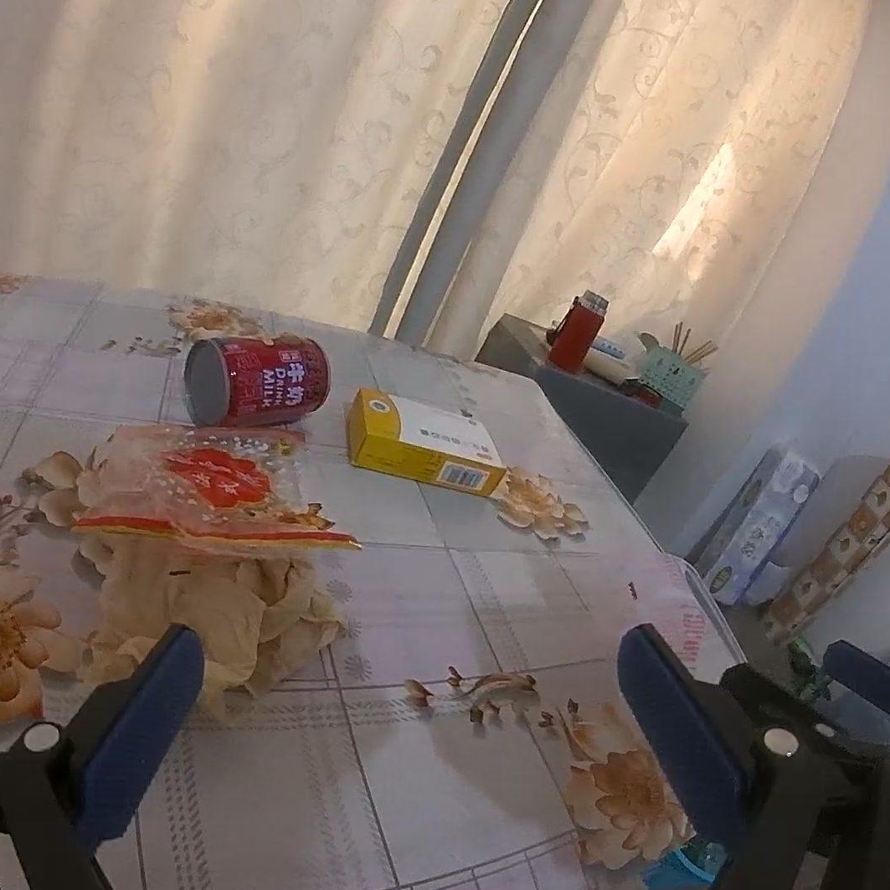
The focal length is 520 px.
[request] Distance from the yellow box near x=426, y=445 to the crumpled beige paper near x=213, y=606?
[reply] Approximately 214 millimetres.
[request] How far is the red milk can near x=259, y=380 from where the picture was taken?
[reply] Approximately 332 millimetres.
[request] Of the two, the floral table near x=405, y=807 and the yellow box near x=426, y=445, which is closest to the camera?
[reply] The floral table.
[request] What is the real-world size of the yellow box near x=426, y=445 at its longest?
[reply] Approximately 125 millimetres.
